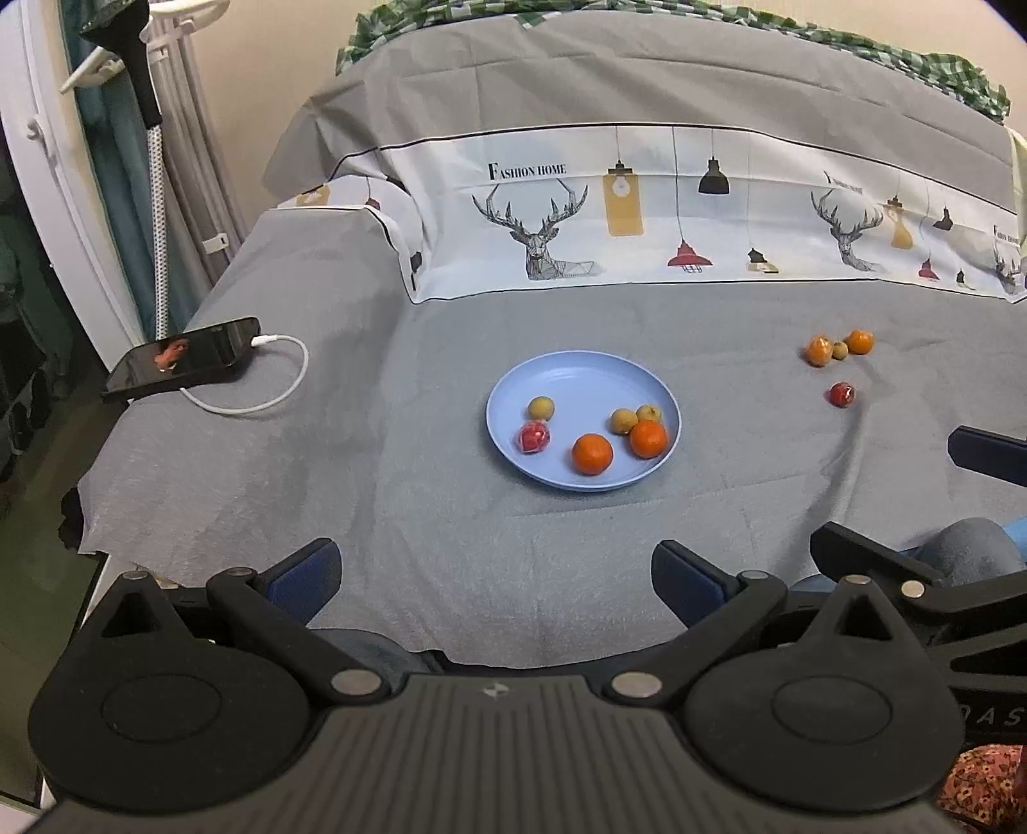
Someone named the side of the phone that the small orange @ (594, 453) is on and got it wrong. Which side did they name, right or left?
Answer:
left
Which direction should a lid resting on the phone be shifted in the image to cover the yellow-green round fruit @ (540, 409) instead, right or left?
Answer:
right
